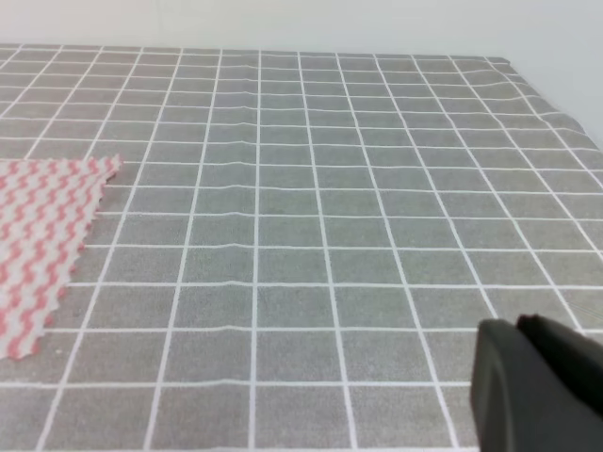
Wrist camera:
- Work out how far pixel column 53, row 261 is from the camera's viewpoint. (Unit: centimeters)
= 34.9
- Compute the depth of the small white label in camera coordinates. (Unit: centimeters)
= Not visible.
- Locate the towel with one point.
= column 38, row 236
